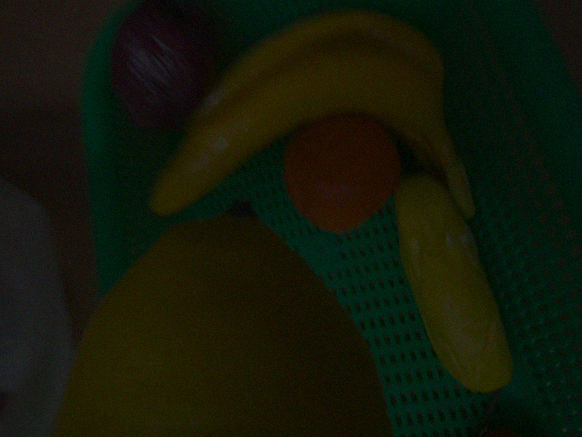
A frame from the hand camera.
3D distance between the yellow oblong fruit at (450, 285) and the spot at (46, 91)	398 millimeters
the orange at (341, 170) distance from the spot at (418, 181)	53 millimeters
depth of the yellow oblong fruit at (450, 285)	242 millimeters
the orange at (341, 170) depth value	232 millimeters
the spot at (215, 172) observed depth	218 millimeters
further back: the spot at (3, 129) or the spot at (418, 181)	The spot at (3, 129)
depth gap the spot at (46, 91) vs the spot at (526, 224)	112 millimeters
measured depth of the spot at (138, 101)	218 millimeters
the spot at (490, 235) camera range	273 millimeters
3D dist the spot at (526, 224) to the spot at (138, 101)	232 millimeters
